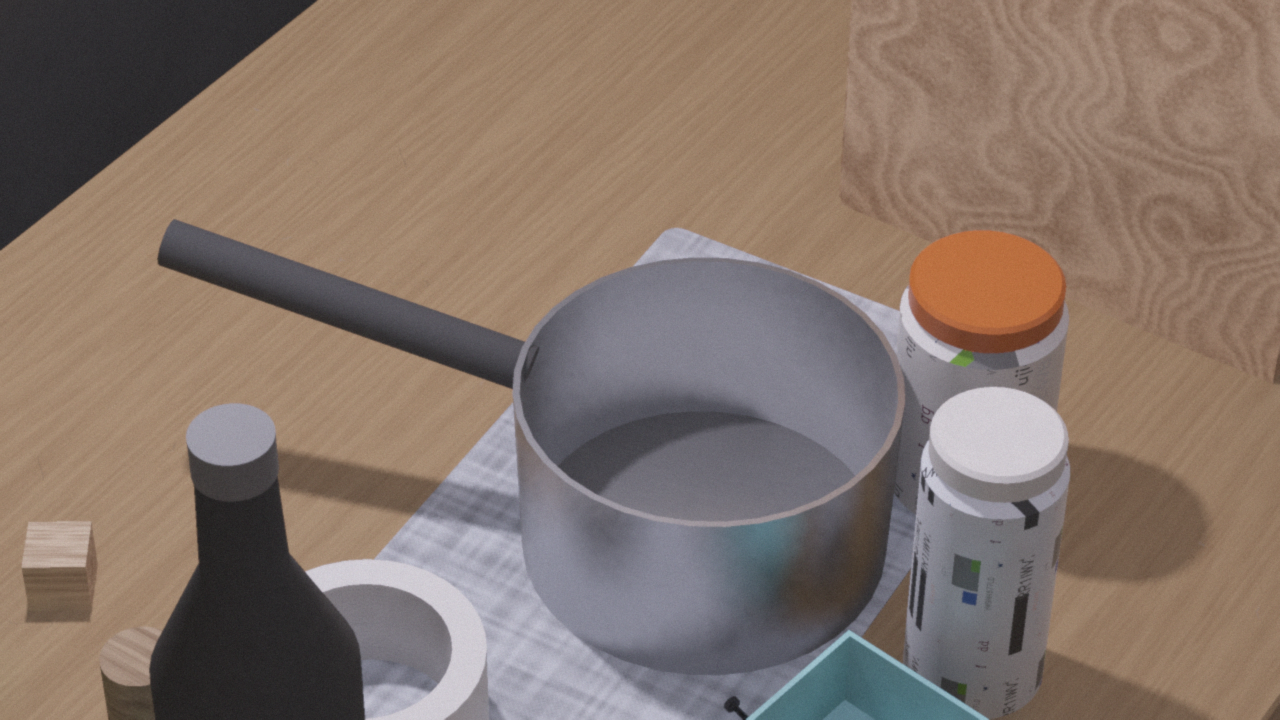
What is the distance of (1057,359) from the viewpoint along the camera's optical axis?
1.442m

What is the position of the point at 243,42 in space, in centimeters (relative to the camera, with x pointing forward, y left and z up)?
(191.4, 23.0, 18.4)

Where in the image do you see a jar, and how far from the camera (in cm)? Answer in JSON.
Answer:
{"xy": [987, 547], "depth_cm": 133.8}

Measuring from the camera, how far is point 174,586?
4.826 feet

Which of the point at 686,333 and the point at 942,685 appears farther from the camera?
the point at 686,333

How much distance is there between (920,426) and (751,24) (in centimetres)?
38.4

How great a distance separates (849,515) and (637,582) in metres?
0.094

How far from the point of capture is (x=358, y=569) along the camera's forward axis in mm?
1412

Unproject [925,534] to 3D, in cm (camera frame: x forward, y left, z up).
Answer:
(135.8, -11.7, -7.2)

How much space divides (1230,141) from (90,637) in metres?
0.558

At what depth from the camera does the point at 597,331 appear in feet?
4.905

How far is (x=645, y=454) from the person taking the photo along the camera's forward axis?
5.013ft

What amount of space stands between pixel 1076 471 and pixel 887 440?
0.518 feet

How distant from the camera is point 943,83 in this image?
5.182 ft

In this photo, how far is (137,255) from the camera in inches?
64.36

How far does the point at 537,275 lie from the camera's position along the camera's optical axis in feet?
5.336

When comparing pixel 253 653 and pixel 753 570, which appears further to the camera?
pixel 753 570

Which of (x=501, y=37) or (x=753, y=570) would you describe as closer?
(x=753, y=570)
